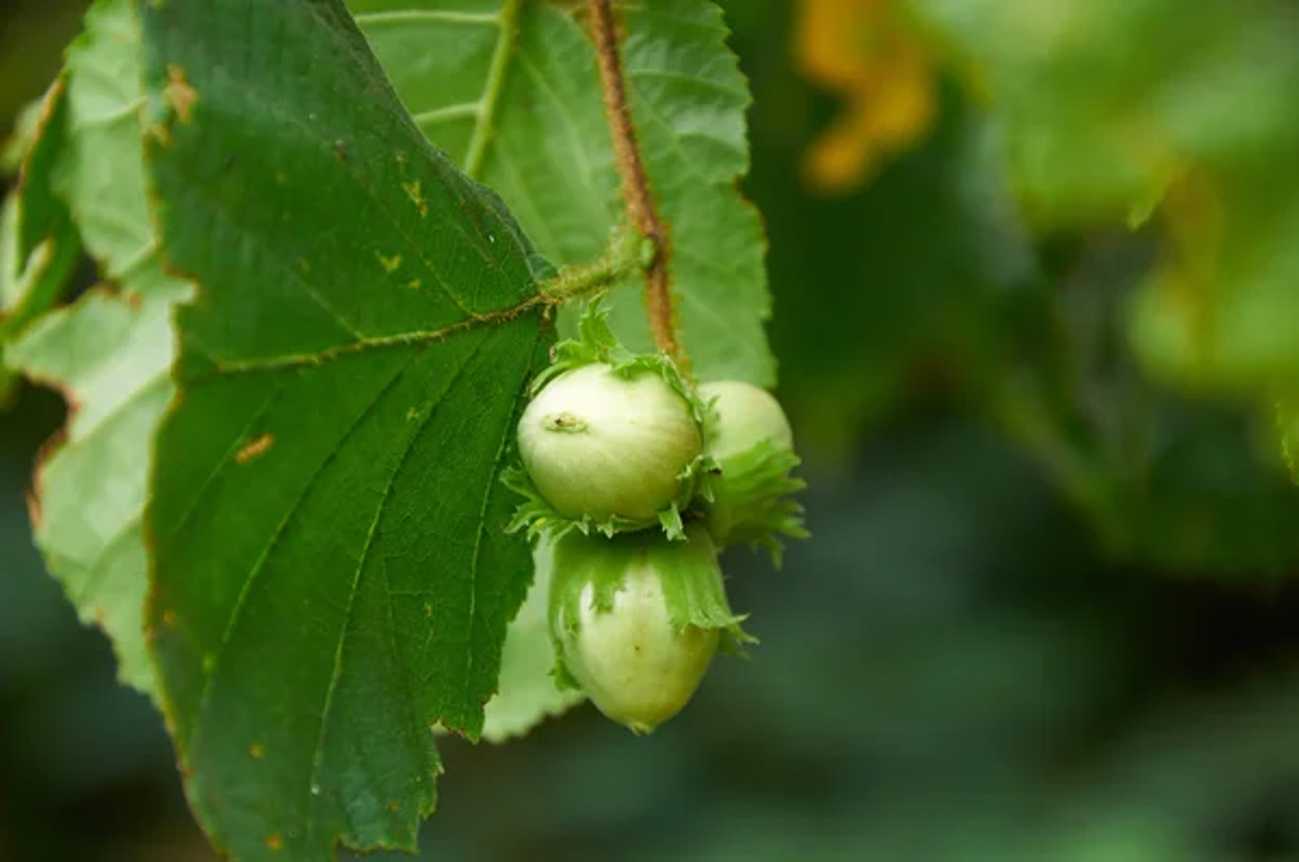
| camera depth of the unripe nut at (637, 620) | 0.266 metres |
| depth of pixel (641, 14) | 0.309 metres |
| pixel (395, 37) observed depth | 0.322 metres |
